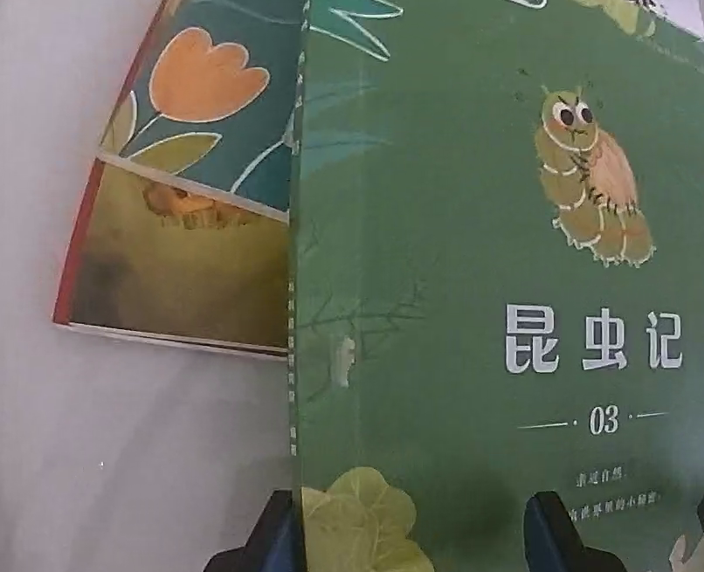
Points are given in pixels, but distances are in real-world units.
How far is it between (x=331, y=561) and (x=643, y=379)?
9.7 cm

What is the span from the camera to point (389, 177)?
0.12m

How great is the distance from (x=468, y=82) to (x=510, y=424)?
0.09 metres

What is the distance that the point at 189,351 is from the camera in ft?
0.41

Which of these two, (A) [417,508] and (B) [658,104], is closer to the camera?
(A) [417,508]

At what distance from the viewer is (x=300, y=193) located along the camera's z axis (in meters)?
0.11

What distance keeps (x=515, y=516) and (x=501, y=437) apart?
2.1 centimetres

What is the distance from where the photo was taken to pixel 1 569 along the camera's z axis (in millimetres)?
94

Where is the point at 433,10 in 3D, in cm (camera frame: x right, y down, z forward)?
(1.9, -7.2, 12.6)

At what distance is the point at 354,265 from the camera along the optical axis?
0.367 feet

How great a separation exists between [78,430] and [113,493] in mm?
17

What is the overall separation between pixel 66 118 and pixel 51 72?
0.02 metres

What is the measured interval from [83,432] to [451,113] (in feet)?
0.38

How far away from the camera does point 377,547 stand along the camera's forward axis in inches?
4.18

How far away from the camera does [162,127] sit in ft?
0.41

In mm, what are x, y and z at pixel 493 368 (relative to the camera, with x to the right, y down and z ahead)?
(32, 19, 119)

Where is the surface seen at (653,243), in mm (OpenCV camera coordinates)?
(87, -15, 140)

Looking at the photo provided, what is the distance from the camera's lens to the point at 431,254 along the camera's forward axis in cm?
11.8

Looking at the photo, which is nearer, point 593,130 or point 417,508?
point 417,508

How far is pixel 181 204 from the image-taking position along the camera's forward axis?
12.2cm
